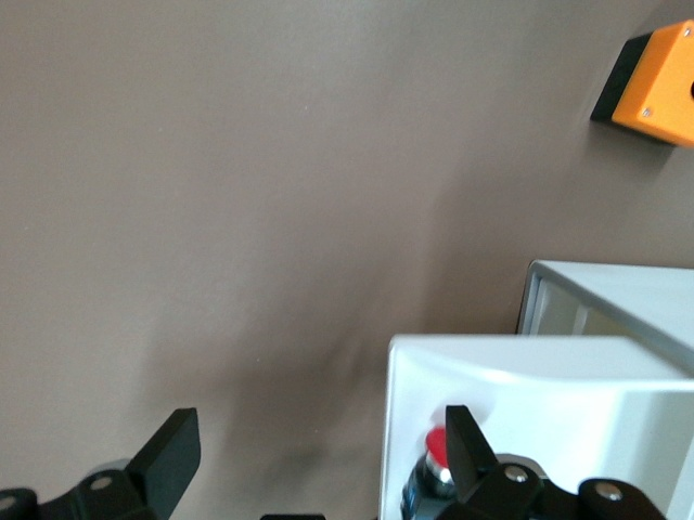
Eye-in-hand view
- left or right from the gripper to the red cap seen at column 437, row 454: Right.
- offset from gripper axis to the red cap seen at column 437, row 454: 2.7 inches right and 3.1 inches down.
